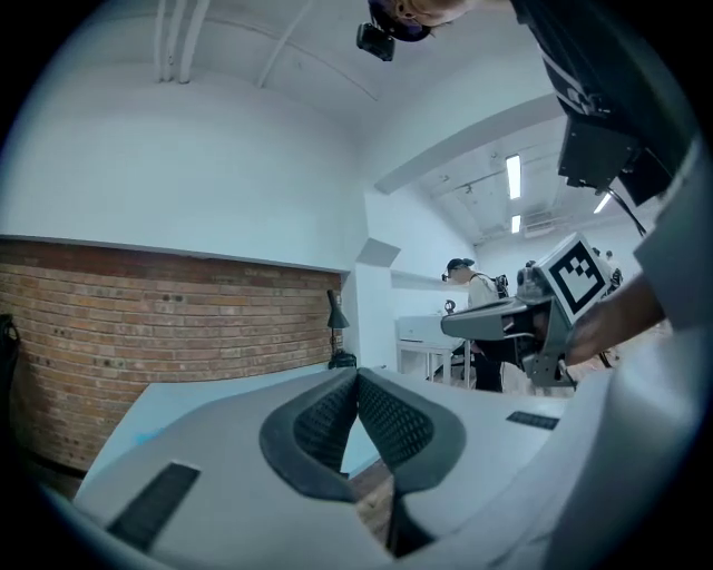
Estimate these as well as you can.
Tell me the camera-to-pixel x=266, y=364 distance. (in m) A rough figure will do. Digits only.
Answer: 0.9
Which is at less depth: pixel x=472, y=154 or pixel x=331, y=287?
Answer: pixel x=331, y=287
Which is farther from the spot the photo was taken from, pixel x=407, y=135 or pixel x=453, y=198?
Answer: pixel x=453, y=198
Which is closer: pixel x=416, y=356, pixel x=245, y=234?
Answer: pixel x=245, y=234
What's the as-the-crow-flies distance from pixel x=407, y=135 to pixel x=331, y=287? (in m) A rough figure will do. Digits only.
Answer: 1.3
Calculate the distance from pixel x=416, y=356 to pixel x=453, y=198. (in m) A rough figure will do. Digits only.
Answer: 3.0
